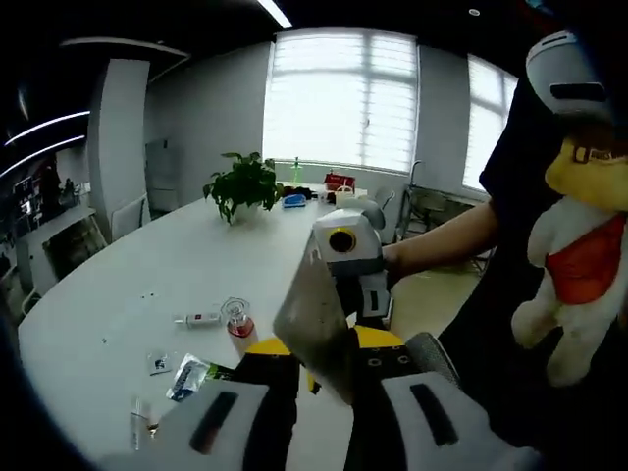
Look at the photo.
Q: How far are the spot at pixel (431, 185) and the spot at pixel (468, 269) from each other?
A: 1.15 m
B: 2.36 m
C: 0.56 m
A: A
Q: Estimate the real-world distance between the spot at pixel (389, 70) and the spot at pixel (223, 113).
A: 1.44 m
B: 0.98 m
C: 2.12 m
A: C
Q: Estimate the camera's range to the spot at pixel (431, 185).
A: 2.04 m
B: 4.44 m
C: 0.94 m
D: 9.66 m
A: A
